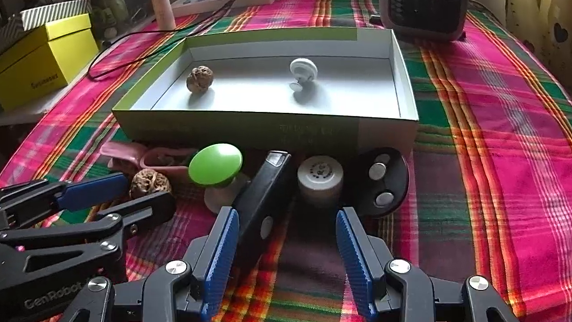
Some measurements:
Q1. Check whether the width of the white cap seen at (320, 175) is under 5.2 cm.
a: No b: Yes
A1. b: Yes

Q2. the depth at the white cap seen at (320, 175)?
a: 11 cm b: 15 cm
A2. b: 15 cm

